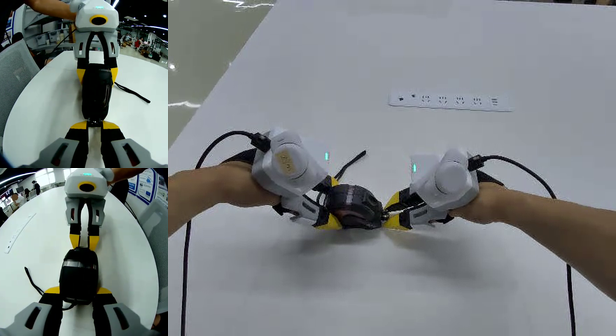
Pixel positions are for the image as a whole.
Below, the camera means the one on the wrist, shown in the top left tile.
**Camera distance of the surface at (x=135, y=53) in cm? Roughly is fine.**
307 centimetres

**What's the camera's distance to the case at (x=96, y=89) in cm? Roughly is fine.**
10 centimetres

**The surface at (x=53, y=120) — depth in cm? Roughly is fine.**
13 centimetres

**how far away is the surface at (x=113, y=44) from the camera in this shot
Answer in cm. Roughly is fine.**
13 centimetres

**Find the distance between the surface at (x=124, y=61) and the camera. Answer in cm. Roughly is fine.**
34 centimetres

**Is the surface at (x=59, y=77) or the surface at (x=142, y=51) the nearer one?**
The surface at (x=59, y=77)

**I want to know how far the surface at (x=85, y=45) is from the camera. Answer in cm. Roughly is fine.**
13 centimetres

